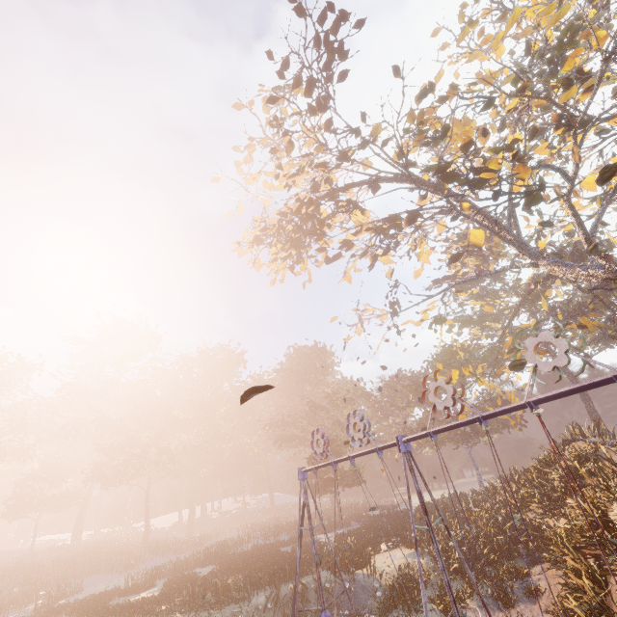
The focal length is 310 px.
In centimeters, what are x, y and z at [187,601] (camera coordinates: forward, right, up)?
(1753, -688, -1663)

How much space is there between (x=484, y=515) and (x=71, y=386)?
57.5 metres

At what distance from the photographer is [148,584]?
934 inches

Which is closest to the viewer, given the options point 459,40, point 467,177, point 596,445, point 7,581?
point 467,177

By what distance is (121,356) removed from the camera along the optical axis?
62.3m

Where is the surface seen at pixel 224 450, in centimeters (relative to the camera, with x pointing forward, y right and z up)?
(7825, -2140, -3607)

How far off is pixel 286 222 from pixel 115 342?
5568 centimetres

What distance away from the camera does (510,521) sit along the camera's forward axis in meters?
17.8

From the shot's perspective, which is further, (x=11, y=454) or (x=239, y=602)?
(x=11, y=454)

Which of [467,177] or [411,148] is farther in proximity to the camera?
[411,148]

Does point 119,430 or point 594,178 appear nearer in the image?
point 594,178

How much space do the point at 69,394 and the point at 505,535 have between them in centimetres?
6286

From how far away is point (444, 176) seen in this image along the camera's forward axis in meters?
12.7

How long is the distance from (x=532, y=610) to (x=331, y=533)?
2306cm

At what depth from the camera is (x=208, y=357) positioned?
217ft

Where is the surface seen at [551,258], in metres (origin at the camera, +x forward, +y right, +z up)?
(15.52, 12.24, 2.50)

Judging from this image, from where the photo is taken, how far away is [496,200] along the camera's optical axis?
10.7m

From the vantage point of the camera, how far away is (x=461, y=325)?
115ft

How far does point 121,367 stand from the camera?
6188cm

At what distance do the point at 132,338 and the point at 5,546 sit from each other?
47496 millimetres

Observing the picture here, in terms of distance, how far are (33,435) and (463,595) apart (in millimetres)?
66450

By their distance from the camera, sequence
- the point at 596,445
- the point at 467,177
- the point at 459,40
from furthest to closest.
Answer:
the point at 596,445, the point at 459,40, the point at 467,177

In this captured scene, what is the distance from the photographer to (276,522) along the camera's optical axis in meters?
51.7
